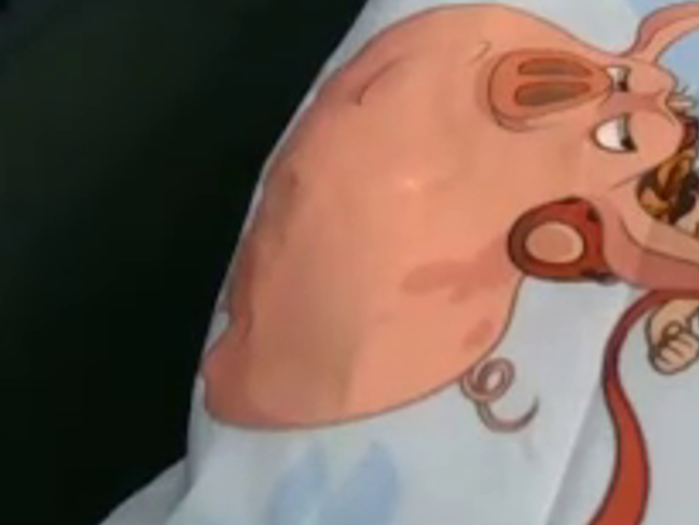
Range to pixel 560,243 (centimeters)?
approximately 7.5 cm
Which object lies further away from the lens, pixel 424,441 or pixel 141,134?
pixel 141,134
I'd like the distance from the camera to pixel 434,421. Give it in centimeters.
approximately 6.7 cm
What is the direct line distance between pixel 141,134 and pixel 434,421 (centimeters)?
approximately 26.4 cm
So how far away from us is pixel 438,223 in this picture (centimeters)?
approximately 7.9 cm
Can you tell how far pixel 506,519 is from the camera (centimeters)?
approximately 6.1 cm
